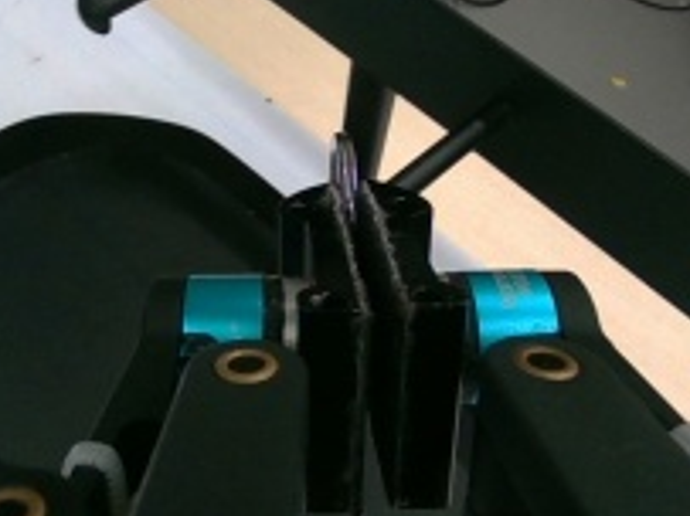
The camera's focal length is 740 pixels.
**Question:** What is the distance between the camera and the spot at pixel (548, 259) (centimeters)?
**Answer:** 34.2 centimeters

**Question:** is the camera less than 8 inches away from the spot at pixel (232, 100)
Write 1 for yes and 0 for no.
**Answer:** 0

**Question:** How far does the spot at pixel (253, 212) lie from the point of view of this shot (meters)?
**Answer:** 0.324 meters

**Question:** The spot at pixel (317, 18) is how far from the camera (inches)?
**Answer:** 6.0 inches

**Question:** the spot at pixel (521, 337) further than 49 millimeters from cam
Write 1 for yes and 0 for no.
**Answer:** 1

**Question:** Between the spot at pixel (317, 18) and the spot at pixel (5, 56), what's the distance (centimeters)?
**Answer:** 26.3 centimeters

